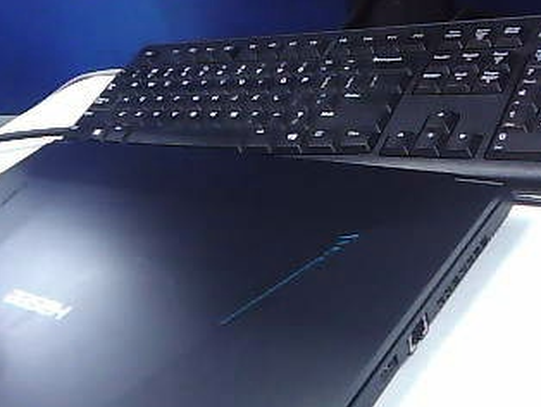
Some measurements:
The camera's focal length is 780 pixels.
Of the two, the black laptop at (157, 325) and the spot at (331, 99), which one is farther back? The spot at (331, 99), by depth.
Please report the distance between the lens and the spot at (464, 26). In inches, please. About 21.6 in.
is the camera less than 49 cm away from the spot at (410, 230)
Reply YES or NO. YES.
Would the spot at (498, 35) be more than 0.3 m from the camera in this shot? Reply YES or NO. YES.
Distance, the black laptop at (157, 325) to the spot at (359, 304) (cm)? 9.2 cm or so.
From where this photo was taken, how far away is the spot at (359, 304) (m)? It's 0.340 m away.
